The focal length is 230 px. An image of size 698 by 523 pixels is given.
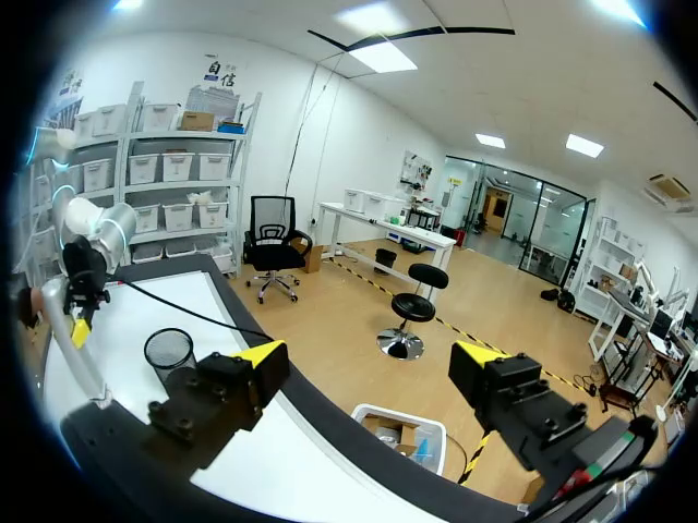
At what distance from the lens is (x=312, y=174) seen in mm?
2770

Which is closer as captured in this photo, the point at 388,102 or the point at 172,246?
the point at 172,246

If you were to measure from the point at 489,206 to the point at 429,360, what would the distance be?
16.005 ft

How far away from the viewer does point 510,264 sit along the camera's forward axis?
15.954 ft

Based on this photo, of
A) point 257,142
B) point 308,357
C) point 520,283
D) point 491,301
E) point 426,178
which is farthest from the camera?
point 426,178

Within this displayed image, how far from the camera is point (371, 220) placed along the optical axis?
2.226 m

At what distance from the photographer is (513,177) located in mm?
4629

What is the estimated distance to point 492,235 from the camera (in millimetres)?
5090

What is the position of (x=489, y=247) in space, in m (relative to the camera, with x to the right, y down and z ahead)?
(3.107, -0.355, 5.142)

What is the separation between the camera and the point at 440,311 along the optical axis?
2295mm

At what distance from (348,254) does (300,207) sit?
915 millimetres

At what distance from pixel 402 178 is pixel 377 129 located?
1228mm

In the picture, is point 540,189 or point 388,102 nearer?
point 388,102

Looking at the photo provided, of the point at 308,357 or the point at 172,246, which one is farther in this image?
the point at 172,246

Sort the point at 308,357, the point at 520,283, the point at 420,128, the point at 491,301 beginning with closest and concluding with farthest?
1. the point at 308,357
2. the point at 491,301
3. the point at 520,283
4. the point at 420,128

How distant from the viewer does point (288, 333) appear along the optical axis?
155.4 centimetres

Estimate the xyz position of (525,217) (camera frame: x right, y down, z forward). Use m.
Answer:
(3.966, -1.106, 4.601)

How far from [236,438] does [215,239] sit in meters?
2.293

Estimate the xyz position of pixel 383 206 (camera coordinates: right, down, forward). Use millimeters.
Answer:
(180, -538, 2175)

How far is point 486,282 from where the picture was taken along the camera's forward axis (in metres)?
3.365

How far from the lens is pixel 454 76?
6.591 ft

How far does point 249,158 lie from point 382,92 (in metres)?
2.421

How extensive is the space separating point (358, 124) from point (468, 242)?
3.952 m
